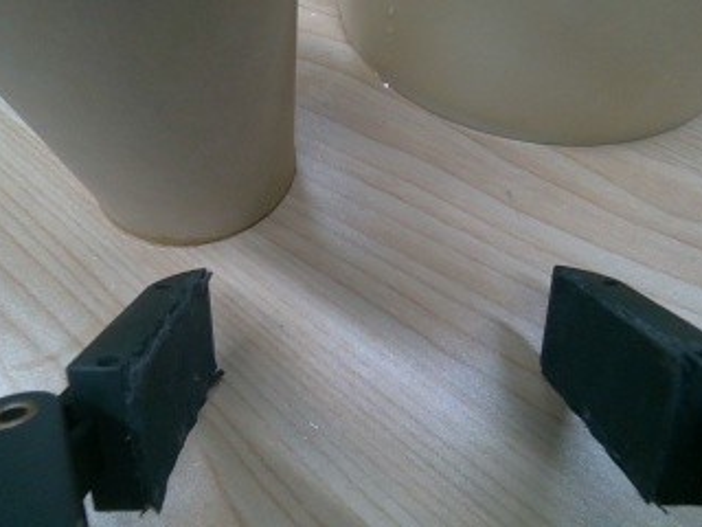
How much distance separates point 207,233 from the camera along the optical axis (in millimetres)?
116

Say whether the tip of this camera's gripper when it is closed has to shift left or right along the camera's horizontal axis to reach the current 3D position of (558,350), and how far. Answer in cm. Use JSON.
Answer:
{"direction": "right", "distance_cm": 3.1}

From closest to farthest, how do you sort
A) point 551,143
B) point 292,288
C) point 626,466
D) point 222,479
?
point 626,466 → point 222,479 → point 292,288 → point 551,143

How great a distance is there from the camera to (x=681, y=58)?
117mm

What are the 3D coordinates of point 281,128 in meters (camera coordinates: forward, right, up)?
(0.108, -0.016, 0.031)

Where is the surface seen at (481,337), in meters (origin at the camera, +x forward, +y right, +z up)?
(0.109, 0.029, -0.017)

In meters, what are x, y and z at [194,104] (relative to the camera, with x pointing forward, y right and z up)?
(0.082, -0.027, 0.028)

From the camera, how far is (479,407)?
0.101m

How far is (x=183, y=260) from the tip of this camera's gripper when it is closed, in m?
0.048

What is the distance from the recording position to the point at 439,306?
112mm

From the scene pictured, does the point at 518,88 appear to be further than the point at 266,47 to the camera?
Yes

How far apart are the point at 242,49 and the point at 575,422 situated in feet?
0.319

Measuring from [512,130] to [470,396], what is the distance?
0.077 metres

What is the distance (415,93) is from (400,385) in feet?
0.285

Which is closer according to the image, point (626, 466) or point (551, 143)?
point (626, 466)

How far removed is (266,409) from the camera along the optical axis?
100 millimetres

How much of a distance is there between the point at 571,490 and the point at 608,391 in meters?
0.032

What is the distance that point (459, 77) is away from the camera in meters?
0.130

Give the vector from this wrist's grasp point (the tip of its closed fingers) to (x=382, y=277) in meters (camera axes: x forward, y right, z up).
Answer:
(0.003, 0.002, 0.003)

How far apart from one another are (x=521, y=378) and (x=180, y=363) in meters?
0.071

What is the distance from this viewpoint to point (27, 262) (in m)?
0.115

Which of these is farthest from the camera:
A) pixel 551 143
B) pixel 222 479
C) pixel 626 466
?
pixel 551 143

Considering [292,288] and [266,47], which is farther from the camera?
[292,288]

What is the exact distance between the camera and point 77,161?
94mm

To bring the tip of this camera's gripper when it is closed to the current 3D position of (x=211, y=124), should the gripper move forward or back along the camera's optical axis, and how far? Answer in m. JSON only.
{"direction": "back", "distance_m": 0.025}

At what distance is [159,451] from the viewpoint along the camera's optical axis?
6.6 centimetres
